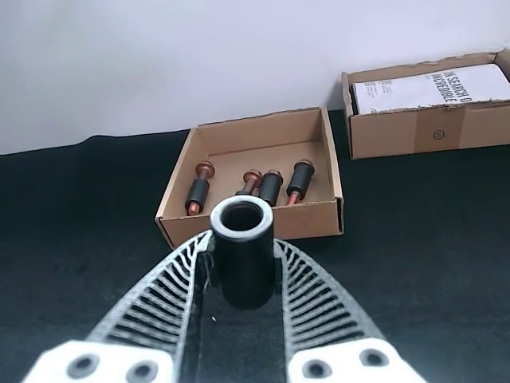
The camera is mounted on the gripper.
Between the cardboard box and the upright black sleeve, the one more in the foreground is the upright black sleeve.
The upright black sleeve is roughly 2.0 cm across.
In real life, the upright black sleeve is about 4.1 cm long.
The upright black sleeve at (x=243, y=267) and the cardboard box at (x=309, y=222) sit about 18.3 cm from each other.
